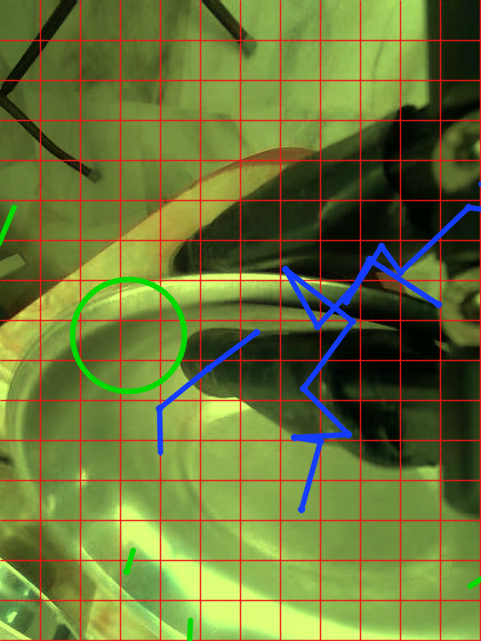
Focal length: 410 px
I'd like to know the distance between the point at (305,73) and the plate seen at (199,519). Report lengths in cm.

76.6 cm

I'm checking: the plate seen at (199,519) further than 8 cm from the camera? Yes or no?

yes

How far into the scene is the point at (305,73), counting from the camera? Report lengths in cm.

71.3 cm

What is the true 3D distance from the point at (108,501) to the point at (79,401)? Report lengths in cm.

6.2 cm

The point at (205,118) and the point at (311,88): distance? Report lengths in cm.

22.4 cm

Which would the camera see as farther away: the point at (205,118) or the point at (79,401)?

the point at (205,118)

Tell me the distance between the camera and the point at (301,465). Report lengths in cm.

14.0 cm

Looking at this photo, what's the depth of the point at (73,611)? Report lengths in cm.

16.5 cm

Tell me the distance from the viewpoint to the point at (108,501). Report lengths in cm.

16.9 cm

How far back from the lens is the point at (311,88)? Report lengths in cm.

72.2 cm

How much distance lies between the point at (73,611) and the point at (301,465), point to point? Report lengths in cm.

11.6 cm

